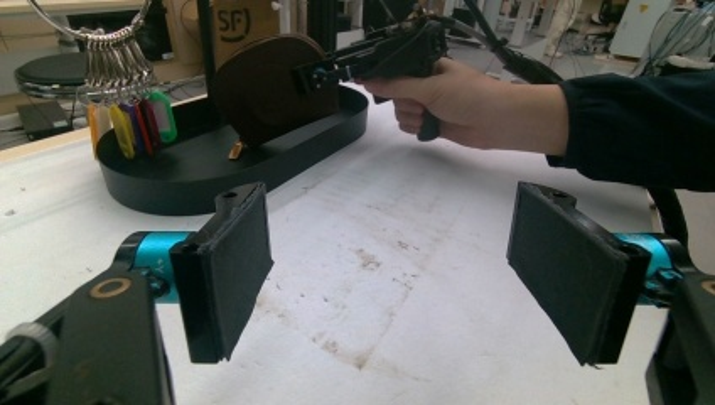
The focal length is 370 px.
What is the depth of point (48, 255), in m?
0.228
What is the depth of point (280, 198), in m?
0.300
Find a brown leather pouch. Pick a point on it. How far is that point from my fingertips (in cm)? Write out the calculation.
Where the fingertips would meet: pixel (391, 222), depth: about 11.2 cm
Brown leather pouch: pixel (263, 107), depth: about 33.0 cm
Forward = object depth - fingertip depth = 33.0 - 11.2 = 21.8 cm
Right of the fingertips: about -9.4 cm
Down from the fingertips: about -9.1 cm
Total distance = sqrt(forward^2 + right^2 + down^2) = sqrt(21.8^2 + (-9.4)^2 + (-9.1)^2) = 25.4 cm
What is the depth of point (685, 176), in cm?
29.4
